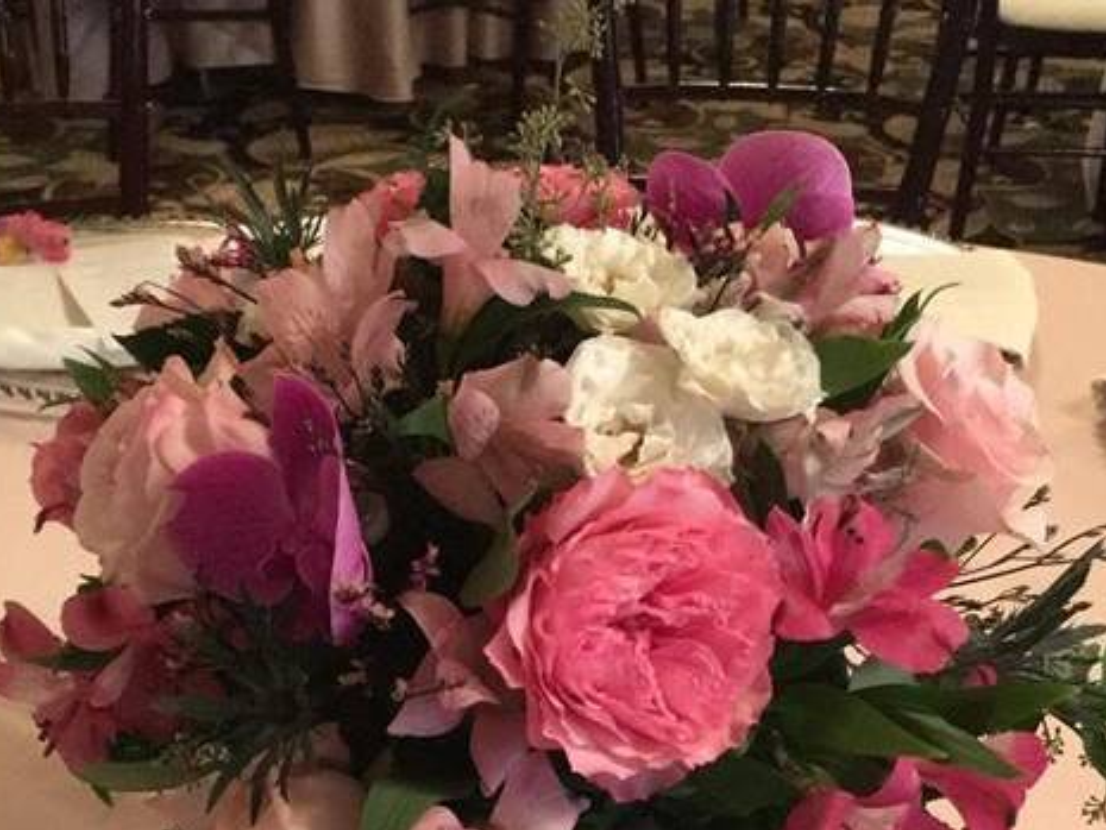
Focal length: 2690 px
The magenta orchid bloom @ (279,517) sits 827 millimetres from the camera.
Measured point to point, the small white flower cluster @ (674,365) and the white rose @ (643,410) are 19 millimetres apart.
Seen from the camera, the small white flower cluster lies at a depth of 844 millimetres.
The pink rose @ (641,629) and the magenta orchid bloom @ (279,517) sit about 118 millimetres from each other.
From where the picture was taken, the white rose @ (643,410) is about 836 millimetres away.
